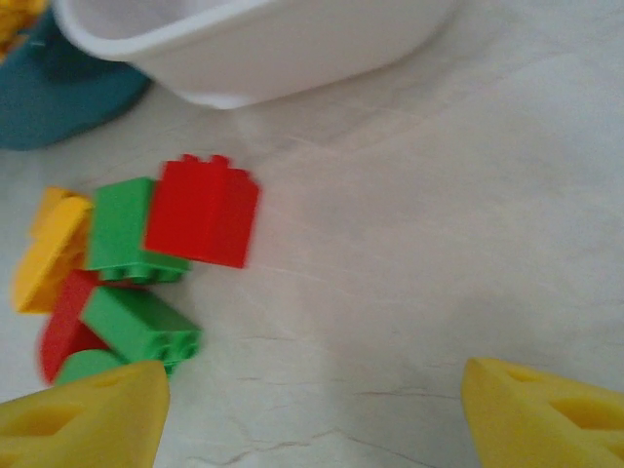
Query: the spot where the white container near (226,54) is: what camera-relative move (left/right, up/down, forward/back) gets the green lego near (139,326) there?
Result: 0.036 m right, 0.099 m up and 0.013 m back.
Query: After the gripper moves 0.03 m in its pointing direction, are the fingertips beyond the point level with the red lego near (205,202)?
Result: No.
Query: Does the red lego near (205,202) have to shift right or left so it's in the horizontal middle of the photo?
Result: Right.
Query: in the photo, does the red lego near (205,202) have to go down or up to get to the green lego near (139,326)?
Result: Down.
